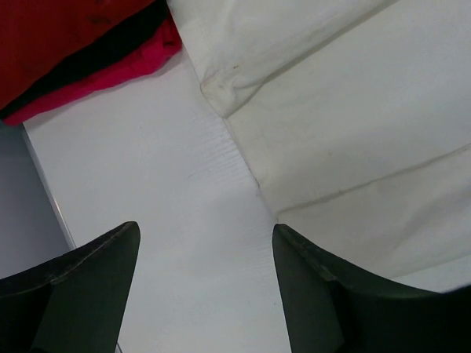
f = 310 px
Operator: Is the gap between the fingertips and the dark cloth at [135, 30] smaller than 0.074 m?
A) No B) Yes
Robot: A)
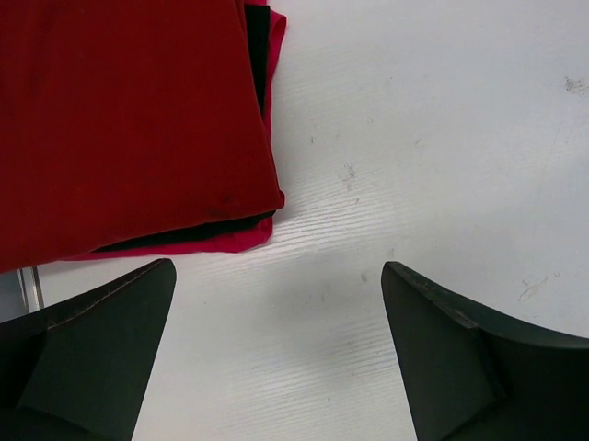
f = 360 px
Operator: Is the gap between the fingertips and the cloth at [111, 123] smaller than 0.13 m?
A) No B) Yes
Robot: A)
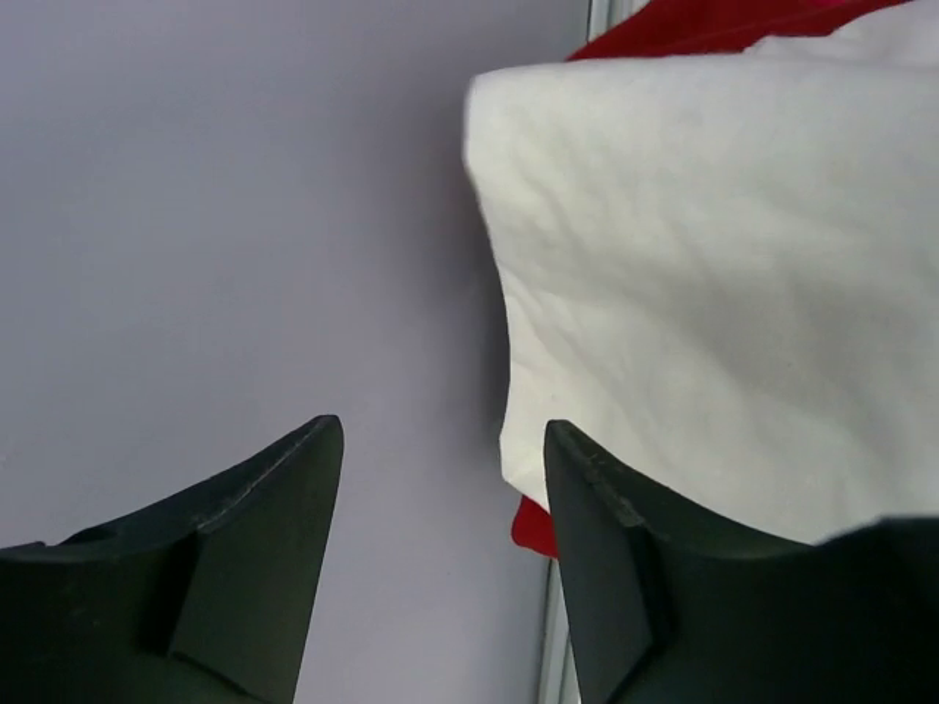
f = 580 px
Operator: Is the gap between the fingertips and the cloth at [790, 506] smaller than 0.06 m?
A) No B) Yes
Robot: A)
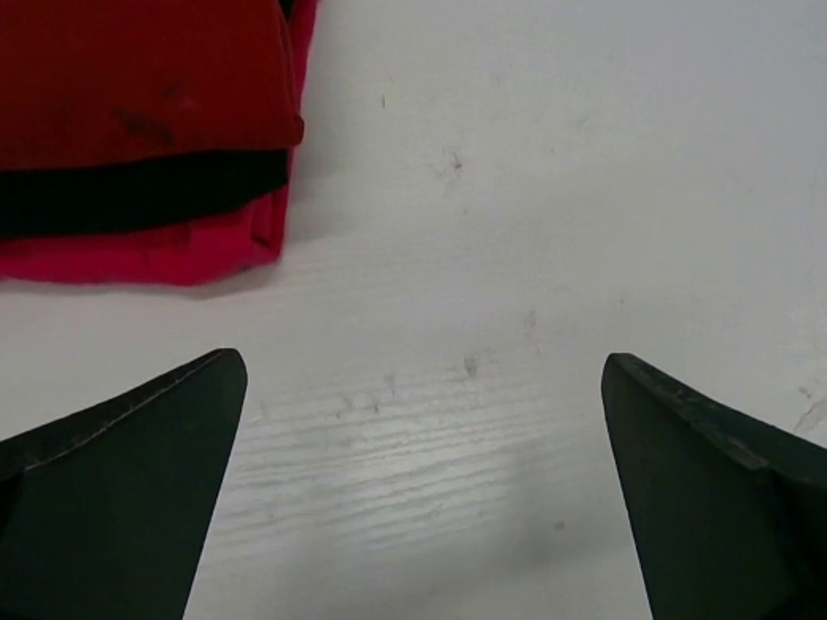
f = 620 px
Operator: Is the gap between the fingertips and the cloth at [199, 251] smaller than 0.066 m?
A) Yes B) No
Robot: B)
